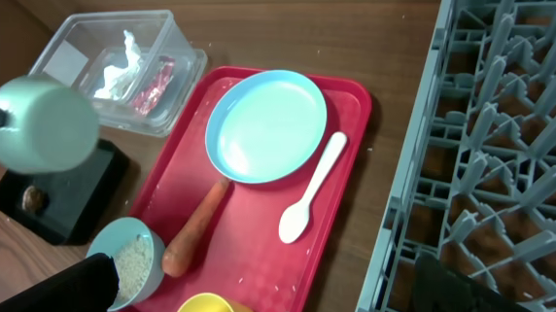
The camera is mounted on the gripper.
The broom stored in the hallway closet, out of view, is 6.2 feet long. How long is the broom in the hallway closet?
6.2 feet
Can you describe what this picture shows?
A red tray on a wooden surface holds a pale blue plate, a white spoon and a carrot-like item, with small cups, a clear plastic container, a black container and a dish rack around it.
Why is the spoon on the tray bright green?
The spoon on the tray is actually white, not bright green.
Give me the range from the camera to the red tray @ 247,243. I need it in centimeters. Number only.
40.3
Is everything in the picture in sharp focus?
No, the pale rounded object at the left edge looks blurry.
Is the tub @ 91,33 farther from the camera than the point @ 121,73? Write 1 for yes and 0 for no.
1
